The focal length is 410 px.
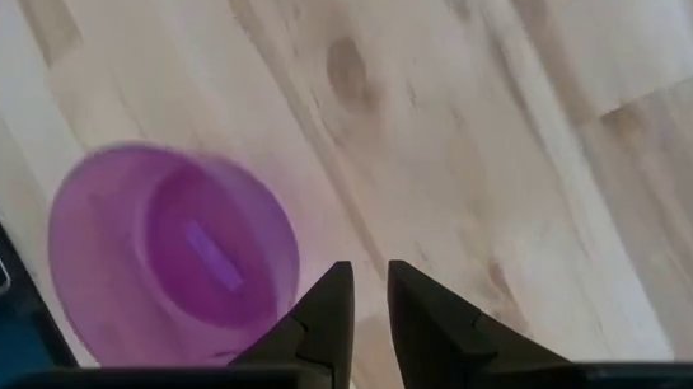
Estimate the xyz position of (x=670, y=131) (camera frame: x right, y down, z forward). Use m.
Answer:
(0.112, -0.022, 0.145)

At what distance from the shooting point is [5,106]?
0.792 ft

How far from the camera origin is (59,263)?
0.190m

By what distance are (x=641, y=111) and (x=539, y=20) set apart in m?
0.047

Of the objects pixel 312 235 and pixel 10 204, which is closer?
pixel 312 235

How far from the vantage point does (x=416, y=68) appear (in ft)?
0.548

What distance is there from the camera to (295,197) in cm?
19.4

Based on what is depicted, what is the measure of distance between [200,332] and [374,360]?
0.097 metres

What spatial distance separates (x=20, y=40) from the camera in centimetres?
22.8

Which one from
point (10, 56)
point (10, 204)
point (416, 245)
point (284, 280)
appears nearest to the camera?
point (416, 245)

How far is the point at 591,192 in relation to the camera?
0.156 meters

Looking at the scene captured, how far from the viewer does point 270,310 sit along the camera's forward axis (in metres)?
0.206

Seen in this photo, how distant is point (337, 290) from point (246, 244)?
0.128 metres

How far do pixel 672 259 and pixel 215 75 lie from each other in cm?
20.1

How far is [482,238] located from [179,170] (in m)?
0.148

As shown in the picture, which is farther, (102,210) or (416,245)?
(102,210)

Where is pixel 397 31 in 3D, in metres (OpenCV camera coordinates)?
(0.020, -0.065, 0.167)

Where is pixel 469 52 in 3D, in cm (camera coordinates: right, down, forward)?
(4.7, -5.4, 16.0)

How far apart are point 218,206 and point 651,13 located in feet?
0.620

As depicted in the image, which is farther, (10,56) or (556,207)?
(10,56)

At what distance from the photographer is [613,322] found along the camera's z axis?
16.2 centimetres

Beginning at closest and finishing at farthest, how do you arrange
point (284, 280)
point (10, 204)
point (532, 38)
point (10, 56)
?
point (532, 38)
point (284, 280)
point (10, 56)
point (10, 204)

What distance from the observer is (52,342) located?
0.268 metres
